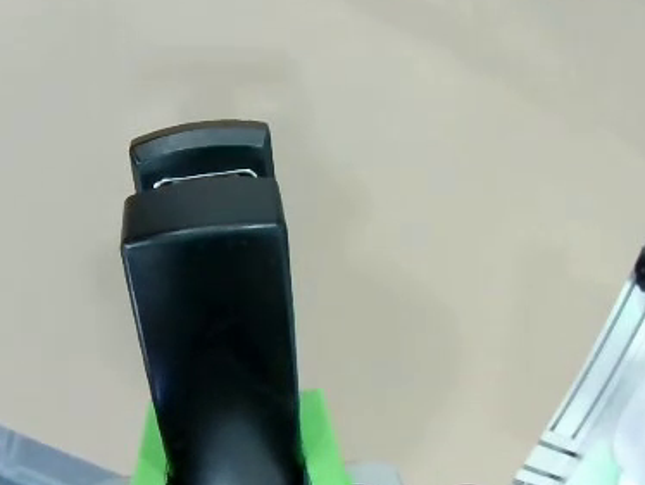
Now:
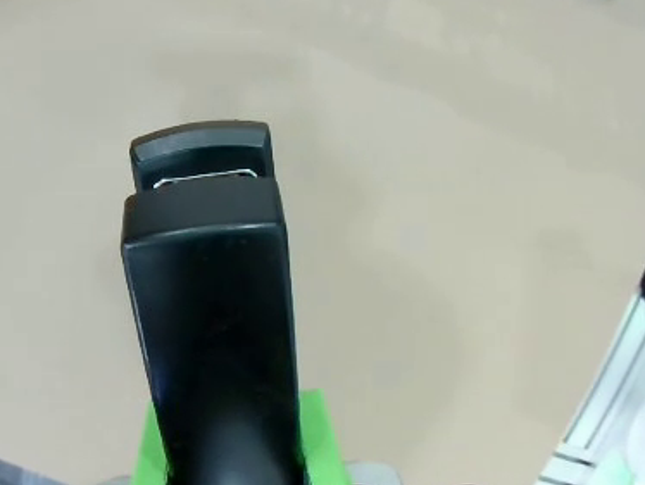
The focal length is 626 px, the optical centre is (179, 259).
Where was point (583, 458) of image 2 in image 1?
[569, 448]
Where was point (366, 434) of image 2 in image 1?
[352, 401]
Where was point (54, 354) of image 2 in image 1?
[31, 301]
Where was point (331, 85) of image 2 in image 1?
[332, 33]
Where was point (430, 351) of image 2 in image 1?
[422, 315]
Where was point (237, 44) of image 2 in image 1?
out of view
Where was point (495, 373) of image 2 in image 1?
[488, 344]
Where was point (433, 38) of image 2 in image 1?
out of view
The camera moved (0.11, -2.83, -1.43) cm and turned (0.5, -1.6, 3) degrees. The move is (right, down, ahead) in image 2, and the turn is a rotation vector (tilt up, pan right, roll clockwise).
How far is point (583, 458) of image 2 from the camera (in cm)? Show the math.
In image 1: (569, 448)
Lens distortion: too large to triangulate
Depth by eye ≈ 51.2 cm
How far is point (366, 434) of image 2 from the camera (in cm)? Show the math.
In image 1: (352, 401)
Lens distortion: too large to triangulate
Depth by eye ≈ 39.1 cm
